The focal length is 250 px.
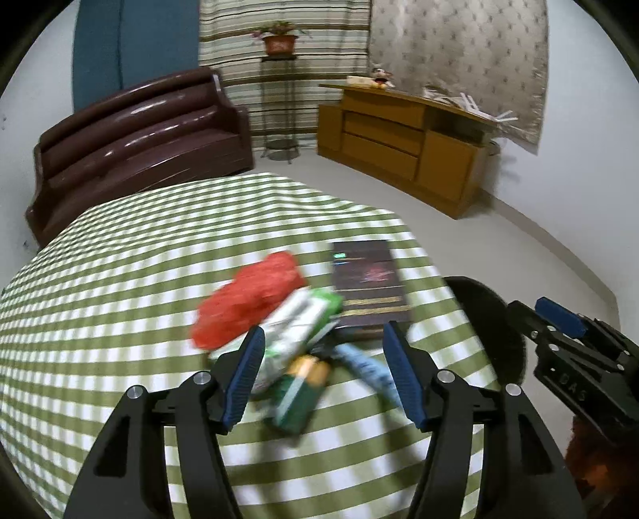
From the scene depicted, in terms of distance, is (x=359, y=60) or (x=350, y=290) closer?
(x=350, y=290)

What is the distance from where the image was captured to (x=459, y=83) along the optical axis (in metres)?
1.115

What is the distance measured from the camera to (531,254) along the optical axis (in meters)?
1.143

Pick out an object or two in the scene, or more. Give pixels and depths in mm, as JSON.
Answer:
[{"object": "green checked table", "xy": [120, 280], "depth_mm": 207}, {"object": "brown sofa", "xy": [136, 148], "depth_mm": 1272}, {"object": "dark box", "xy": [368, 284], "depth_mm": 183}, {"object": "blue tube", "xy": [368, 371], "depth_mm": 143}, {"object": "plant stand", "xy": [280, 100], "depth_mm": 1693}, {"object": "wooden cabinet", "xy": [407, 148], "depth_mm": 1328}]

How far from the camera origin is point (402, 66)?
4.500 feet

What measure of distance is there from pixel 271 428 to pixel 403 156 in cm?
159.1

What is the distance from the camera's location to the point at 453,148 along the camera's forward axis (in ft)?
3.581

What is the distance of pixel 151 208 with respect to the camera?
1.127 feet

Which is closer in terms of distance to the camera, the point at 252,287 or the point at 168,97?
the point at 252,287

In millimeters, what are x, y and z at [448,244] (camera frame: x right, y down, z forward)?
(663, -121, 1158)

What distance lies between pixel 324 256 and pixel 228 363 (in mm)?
156

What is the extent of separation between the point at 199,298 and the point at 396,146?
61.22 inches

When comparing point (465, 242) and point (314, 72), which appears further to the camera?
point (314, 72)

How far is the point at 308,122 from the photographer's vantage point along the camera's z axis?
1910 mm

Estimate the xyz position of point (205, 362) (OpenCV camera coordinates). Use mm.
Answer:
(-86, 70, 156)

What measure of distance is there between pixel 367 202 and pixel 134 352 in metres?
1.418

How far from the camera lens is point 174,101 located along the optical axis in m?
1.380

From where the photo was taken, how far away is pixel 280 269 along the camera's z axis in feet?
0.545
